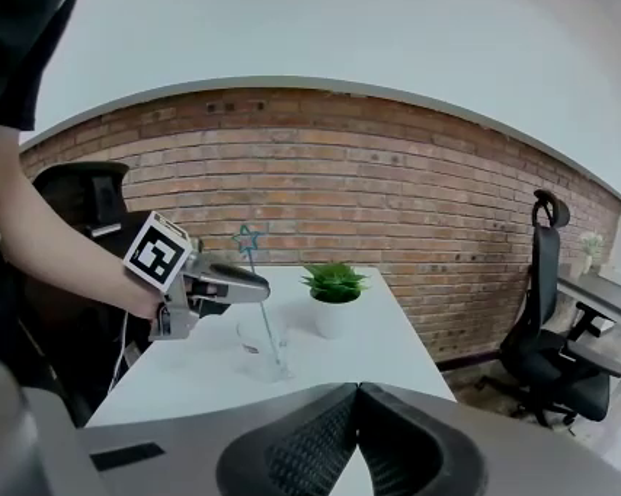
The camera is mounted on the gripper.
How far away from the viewer does the cup at (268, 349) sit (centimeters)? Round it. Just the number. -> 32
I'd like the distance from the camera to the star at (246, 236). Measure in centimeters. Round it. Just the number. -> 92
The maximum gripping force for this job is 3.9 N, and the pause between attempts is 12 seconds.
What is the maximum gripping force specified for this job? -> The maximum gripping force specified for this job is 3.9 N.
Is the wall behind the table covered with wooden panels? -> No, the wall behind the table is made of brick.
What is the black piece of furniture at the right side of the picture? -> An office chair
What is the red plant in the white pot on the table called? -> The potted plant is green, not red.
What's the z-distance of the point at (359, 118) from the camera (centimeters)? Round it. Just the number. -> 81
Estimate, in the real 3D scene, the distance from the star at (246, 236) to the point at (454, 287). Measure in centimeters. Round it. Just the number. -> 106
